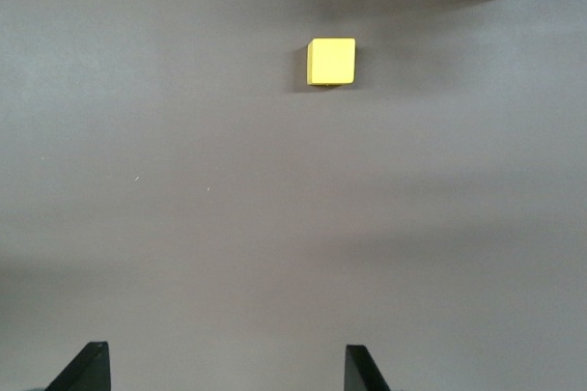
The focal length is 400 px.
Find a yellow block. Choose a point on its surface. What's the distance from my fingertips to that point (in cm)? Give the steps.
Where the fingertips would meet: at (231, 355), depth ≈ 16.4 cm
Yellow block: at (330, 54), depth ≈ 46.8 cm
Forward = object depth - fingertip depth = 46.8 - 16.4 = 30.4 cm
Right of the fingertips ≈ 9.6 cm
Down from the fingertips ≈ -24.1 cm
Straight-line distance = √(forward² + right² + down²) = √(30.4² + 9.6² + (-24.1)²) = 40.0 cm
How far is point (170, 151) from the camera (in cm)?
54.5
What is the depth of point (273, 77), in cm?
52.2
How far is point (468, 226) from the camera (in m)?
0.566
